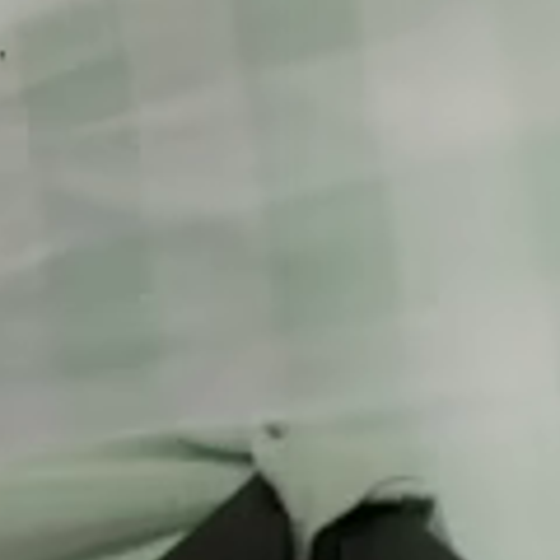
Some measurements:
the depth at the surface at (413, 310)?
The surface at (413, 310) sits about 31.3 cm away.
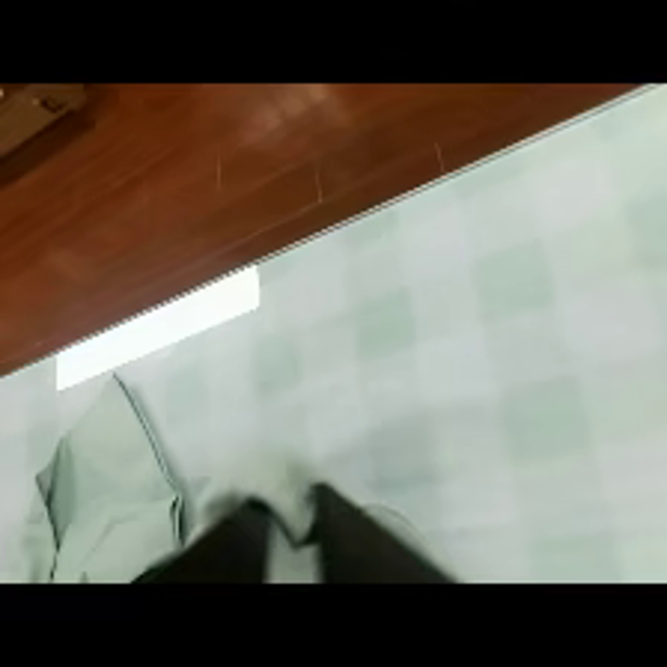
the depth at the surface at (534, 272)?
The surface at (534, 272) sits about 36.6 cm away.
